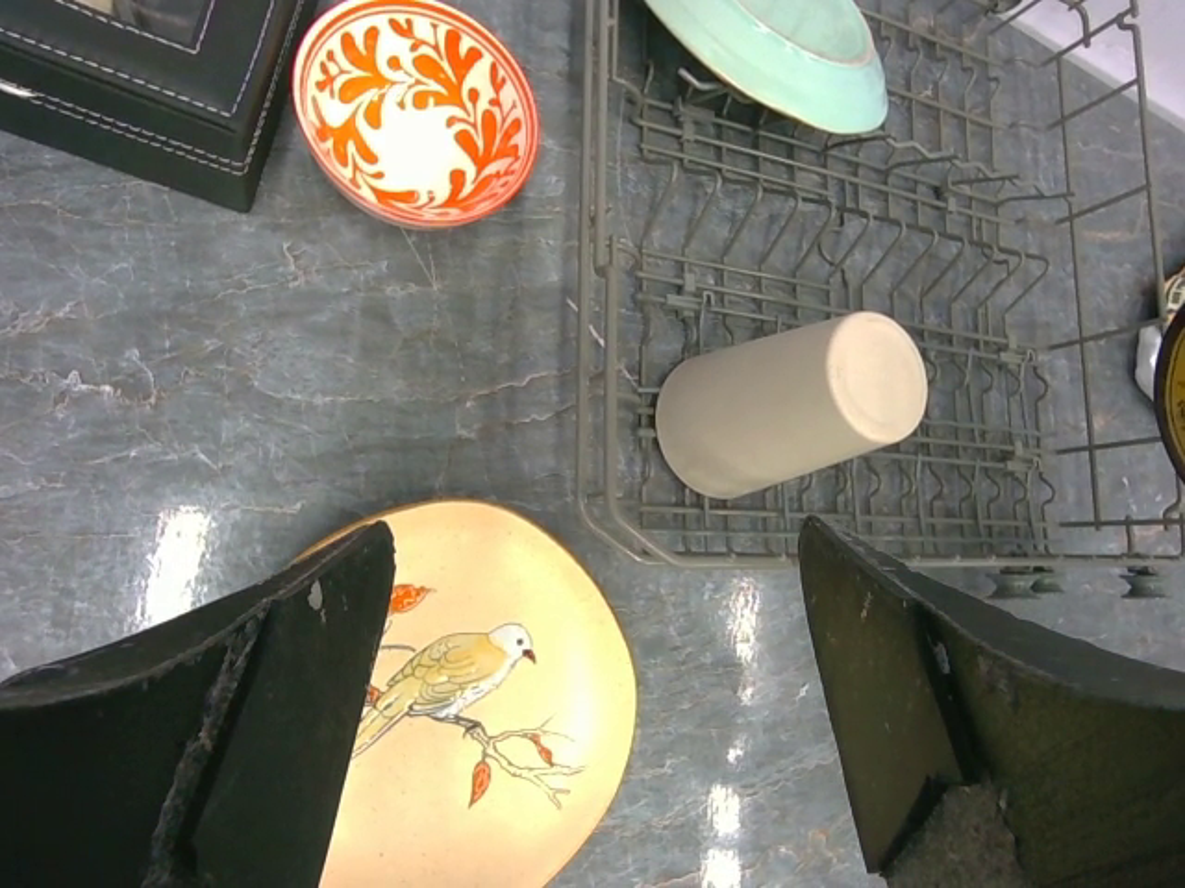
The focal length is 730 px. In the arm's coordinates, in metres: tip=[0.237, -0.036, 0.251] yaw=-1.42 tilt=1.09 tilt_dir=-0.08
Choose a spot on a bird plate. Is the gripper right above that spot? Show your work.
Bird plate: at (495, 726)
Spot straight below the gripper: (417, 554)
Gap right in the picture ≈ 0.043 m
Gap up in the picture ≈ -0.085 m
Picture right, in the arm's axes = (cos(yaw), sin(yaw)) = (cos(-1.42), sin(-1.42)) = (0.150, -0.989)
Picture up, in the arm's axes = (-sin(yaw), cos(yaw)) = (0.989, 0.150)
Move = gap right · picture right + gap up · picture up = 0.043 · (0.150, -0.989) + (-0.085) · (0.989, 0.150) = (-0.078, -0.055) m
Goal = tip + move = (0.237, -0.036) + (-0.078, -0.055) = (0.159, -0.091) m
Distance to move = √((-0.078)² + (-0.055)²) = 0.095 m
Lined up (within 0.02 m)? 0.095 ≥ 0.02, so no
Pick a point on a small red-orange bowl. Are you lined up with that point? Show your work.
Small red-orange bowl: at (417, 115)
Spot straight below the gripper: (417, 554)
Gap right in the picture ≈ -0.010 m
Gap up in the picture ≈ 0.230 m
Picture right, in the arm's axes = (cos(yaw), sin(yaw)) = (cos(-1.42), sin(-1.42)) = (0.150, -0.989)
Picture up, in the arm's axes = (-sin(yaw), cos(yaw)) = (0.989, 0.150)
Move = gap right · picture right + gap up · picture up = -0.010 · (0.150, -0.989) + 0.230 · (0.989, 0.150) = (0.226, 0.044) m
Goal = tip + move = (0.237, -0.036) + (0.226, 0.044) = (0.463, 0.008) m
Distance to move = √(0.226² + 0.044²) = 0.230 m
Lined up (within 0.02 m)? 0.230 ≥ 0.02, so no
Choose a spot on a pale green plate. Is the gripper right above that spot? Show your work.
Pale green plate: at (800, 56)
Spot straight below the gripper: (417, 554)
Gap right in the picture ≈ 0.189 m
Gap up in the picture ≈ 0.275 m
Picture right, in the arm's axes = (cos(yaw), sin(yaw)) = (cos(-1.42), sin(-1.42)) = (0.150, -0.989)
Picture up, in the arm's axes = (-sin(yaw), cos(yaw)) = (0.989, 0.150)
Move = gap right · picture right + gap up · picture up = 0.189 · (0.150, -0.989) + 0.275 · (0.989, 0.150) = (0.300, -0.146) m
Goal = tip + move = (0.237, -0.036) + (0.300, -0.146) = (0.537, -0.182) m
Distance to move = √(0.300² + (-0.146)²) = 0.334 m
Lined up (within 0.02 m)? 0.334 ≥ 0.02, so no
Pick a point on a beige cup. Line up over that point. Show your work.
Beige cup: at (767, 411)
Spot straight below the gripper: (417, 554)
Gap right in the picture ≈ 0.147 m
Gap up in the picture ≈ 0.066 m
Picture right, in the arm's axes = (cos(yaw), sin(yaw)) = (cos(-1.42), sin(-1.42)) = (0.150, -0.989)
Picture up, in the arm's axes = (-sin(yaw), cos(yaw)) = (0.989, 0.150)
Move = gap right · picture right + gap up · picture up = 0.147 · (0.150, -0.989) + 0.066 · (0.989, 0.150) = (0.087, -0.135) m
Goal = tip + move = (0.237, -0.036) + (0.087, -0.135) = (0.324, -0.171) m
Distance to move = √(0.087² + (-0.135)²) = 0.161 m
Lined up before the move (within 0.02 m)? 0.161 ≥ 0.02, so no
